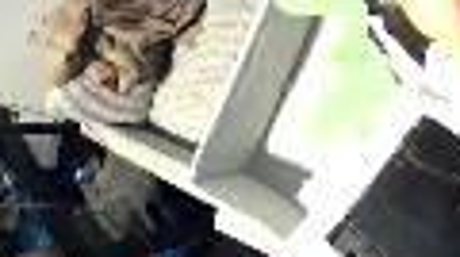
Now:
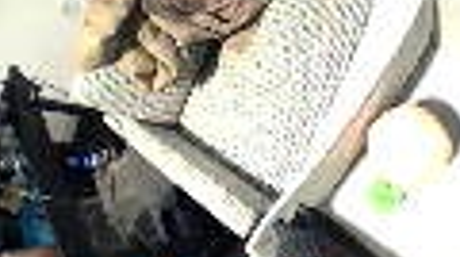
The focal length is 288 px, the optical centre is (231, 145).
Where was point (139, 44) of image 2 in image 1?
[100, 54]
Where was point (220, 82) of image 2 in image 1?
[177, 76]
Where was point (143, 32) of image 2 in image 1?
[101, 44]
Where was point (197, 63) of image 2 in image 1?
[154, 63]
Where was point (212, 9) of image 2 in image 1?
[159, 13]
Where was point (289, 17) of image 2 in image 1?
[227, 8]
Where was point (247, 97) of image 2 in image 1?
[202, 86]
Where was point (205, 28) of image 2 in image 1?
[155, 31]
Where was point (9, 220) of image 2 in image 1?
[8, 239]
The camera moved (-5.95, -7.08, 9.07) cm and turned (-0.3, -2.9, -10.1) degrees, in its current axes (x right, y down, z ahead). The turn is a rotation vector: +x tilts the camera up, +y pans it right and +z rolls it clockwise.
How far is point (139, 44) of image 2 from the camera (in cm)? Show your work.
In image 1: (100, 54)
Lens distortion: too large to triangulate
Estimated depth ~ 81.4 cm
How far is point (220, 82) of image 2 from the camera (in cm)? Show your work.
In image 1: (177, 76)
Lens distortion: small
Corrected for the turn = (177, 76) rotated by (0.3, 2.9, 10.1) degrees = (205, 68)
Shift in x = 205 - 220 = -15 px
Pixels from centre = 205 - 231 = -26 px
Depth = (focal length * move right - pixels from centre * move ahead) / shift = (288 * (-5.95) - (-26) * 9.07) / (-15) = (-1713.6 - (-235.82)) / (-15) = -1477.78 / (-15) = 98.5 cm
